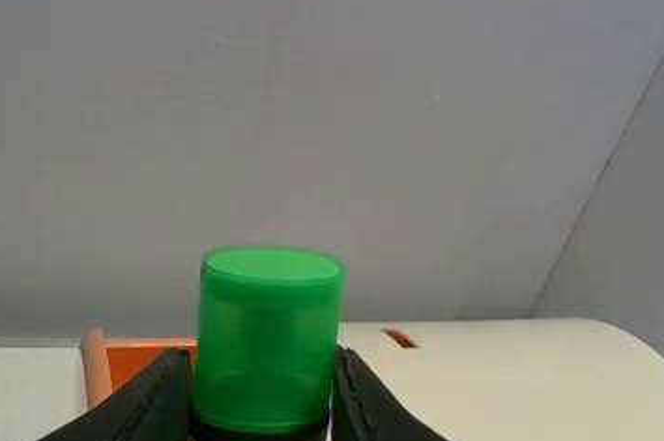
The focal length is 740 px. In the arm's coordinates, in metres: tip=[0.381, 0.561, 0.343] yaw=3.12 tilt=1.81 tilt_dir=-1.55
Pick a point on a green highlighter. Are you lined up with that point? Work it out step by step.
Green highlighter: pixel (262, 369)
Spot straight below the gripper: (259, 367)
Gap right in the image ≈ -0.002 m
Gap up in the image ≈ -0.014 m
Image right, in the arm's axes = (cos(yaw), sin(yaw)) = (cos(3.12), sin(3.12)) = (-1.000, 0.022)
Image up, in the arm's axes = (-sin(yaw), cos(yaw)) = (-0.022, -1.000)
Move = gap right · image right + gap up · image up = -0.002 · (-1.000, 0.022) + (-0.014) · (-0.022, -1.000) = (0.002, 0.014) m
New position = tip + move = (0.381, 0.561) + (0.002, 0.014) = (0.383, 0.575) m
Distance to move = √(0.002² + 0.014²) = 0.014 m
Lined up (within 0.02 m)? 0.014 < 0.02, so yes
